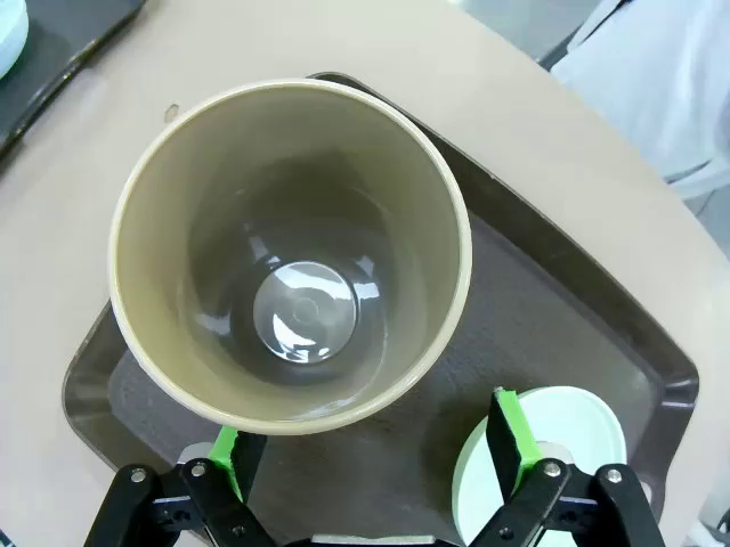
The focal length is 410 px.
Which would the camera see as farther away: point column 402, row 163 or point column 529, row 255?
point column 529, row 255
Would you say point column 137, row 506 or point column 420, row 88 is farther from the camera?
point column 420, row 88
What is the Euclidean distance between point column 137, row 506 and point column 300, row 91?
approx. 4.1 inches
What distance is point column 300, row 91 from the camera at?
approx. 3.6 inches
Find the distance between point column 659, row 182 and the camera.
approx. 12.2 inches
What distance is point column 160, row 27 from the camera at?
approx. 10.9 inches
